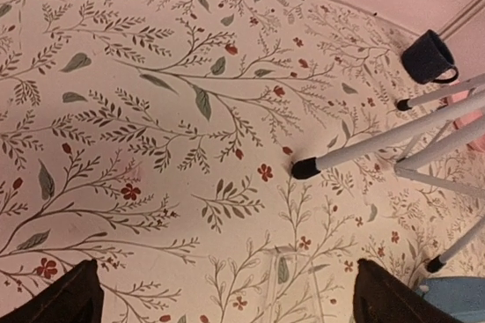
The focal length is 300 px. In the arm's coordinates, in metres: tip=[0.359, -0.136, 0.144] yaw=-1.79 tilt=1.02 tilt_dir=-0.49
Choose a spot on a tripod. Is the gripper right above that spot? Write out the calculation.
Tripod: at (310, 167)
Where the gripper would land: (154, 280)
Offset right in the image ≈ 0.135 m
Offset up in the image ≈ 0.106 m
Image right, in the arm's axes = (cos(yaw), sin(yaw)) = (cos(-1.79), sin(-1.79)) = (-0.217, -0.976)
Image up, in the arm's axes = (-sin(yaw), cos(yaw)) = (0.976, -0.217)
Move = offset right × image right + offset up × image up = 0.135 × (-0.217, -0.976) + 0.106 × (0.976, -0.217) = (0.074, -0.155) m
Goal = tip + move = (0.359, -0.136) + (0.074, -0.155) = (0.433, -0.291) m
Distance to move = √(0.074² + (-0.155)²) = 0.172 m
Lined up (within 0.02 m)? 0.172 ≥ 0.02, so no
